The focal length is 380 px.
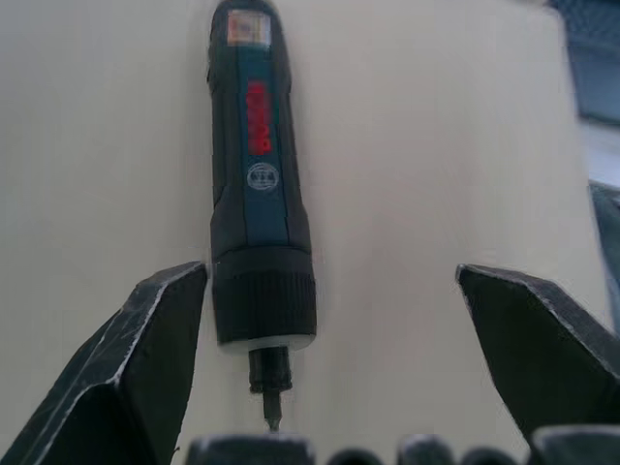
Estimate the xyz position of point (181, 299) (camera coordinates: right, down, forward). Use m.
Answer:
(-0.028, 0.015, 0.081)

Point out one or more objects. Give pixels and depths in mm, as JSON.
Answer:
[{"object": "screwdriver", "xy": [254, 193], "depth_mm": 147}]

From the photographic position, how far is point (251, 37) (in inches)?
7.01

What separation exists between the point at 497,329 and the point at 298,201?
0.09 meters

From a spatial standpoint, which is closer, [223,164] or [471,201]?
[223,164]

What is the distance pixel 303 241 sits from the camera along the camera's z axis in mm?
145

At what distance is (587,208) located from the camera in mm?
220

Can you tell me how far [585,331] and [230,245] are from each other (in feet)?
0.36

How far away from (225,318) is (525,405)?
95mm

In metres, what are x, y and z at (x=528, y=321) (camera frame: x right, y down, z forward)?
(0.042, 0.017, 0.073)

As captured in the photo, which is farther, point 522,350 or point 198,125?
point 198,125

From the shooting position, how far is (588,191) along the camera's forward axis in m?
0.23

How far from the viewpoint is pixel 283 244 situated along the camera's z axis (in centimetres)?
14.0

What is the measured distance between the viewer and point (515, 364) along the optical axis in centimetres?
7.7

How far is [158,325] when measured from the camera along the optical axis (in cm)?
6.8

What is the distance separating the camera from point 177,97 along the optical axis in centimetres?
19.3

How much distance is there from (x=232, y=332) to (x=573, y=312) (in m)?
0.10

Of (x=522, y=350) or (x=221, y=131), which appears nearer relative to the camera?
(x=522, y=350)
